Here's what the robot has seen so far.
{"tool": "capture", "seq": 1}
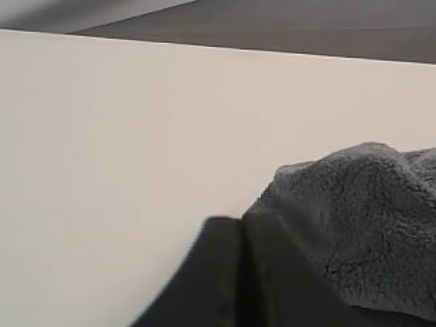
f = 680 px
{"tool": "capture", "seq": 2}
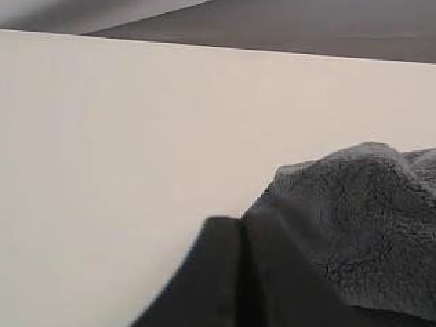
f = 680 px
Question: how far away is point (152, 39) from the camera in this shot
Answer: around 108 cm

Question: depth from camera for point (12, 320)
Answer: around 38 cm

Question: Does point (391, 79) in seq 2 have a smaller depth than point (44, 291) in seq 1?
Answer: no

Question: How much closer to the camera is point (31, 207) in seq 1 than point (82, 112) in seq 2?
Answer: 11 cm

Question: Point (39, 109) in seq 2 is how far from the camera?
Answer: around 57 cm

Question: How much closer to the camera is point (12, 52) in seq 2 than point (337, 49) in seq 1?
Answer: 40 cm

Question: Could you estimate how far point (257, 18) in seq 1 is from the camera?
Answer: around 104 cm

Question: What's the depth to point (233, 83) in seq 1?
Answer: around 62 cm

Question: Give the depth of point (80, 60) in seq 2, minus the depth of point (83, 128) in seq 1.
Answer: 11 cm

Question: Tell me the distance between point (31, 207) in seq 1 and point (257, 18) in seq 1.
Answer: around 66 cm

